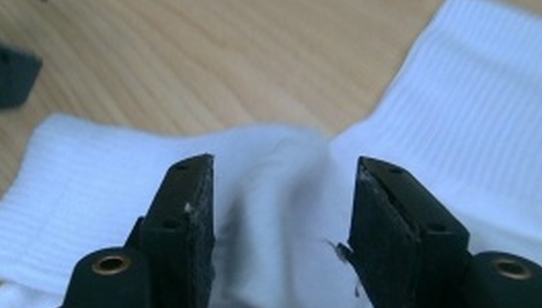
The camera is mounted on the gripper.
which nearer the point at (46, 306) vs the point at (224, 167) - The point at (46, 306)
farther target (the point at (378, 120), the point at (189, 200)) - The point at (378, 120)
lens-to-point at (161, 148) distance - 17 centimeters
